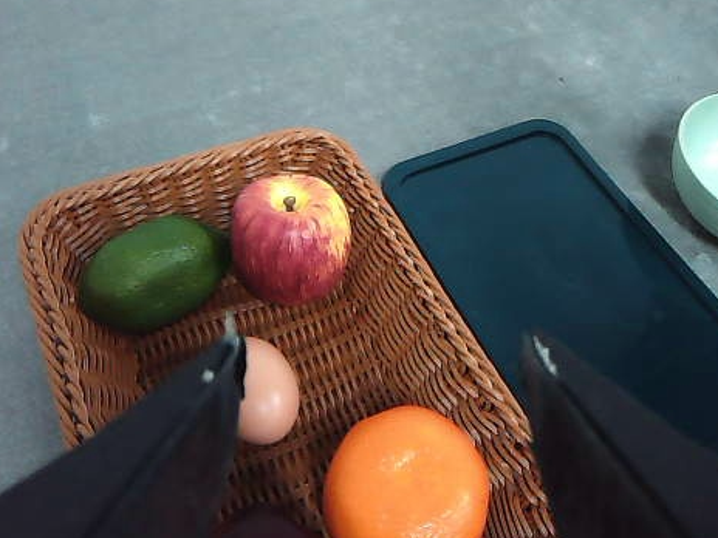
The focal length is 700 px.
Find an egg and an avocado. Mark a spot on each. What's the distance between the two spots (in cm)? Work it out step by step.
Egg: pixel (266, 387), depth ≈ 36.0 cm
Avocado: pixel (150, 271), depth ≈ 38.3 cm
Gap across the image ≈ 8.8 cm
Depth gap = 38.3 - 36.0 = 2.3 cm
Straight-line distance = √(gap across the image² + depth gap²) = √(8.8² + 2.3²) = 9.1 cm
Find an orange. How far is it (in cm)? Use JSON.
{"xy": [407, 481], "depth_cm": 31.6}
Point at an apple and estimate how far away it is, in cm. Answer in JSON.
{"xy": [290, 238], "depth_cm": 38.5}
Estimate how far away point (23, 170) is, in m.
0.498
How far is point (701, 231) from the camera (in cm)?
52.4
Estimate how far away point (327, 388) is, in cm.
40.4
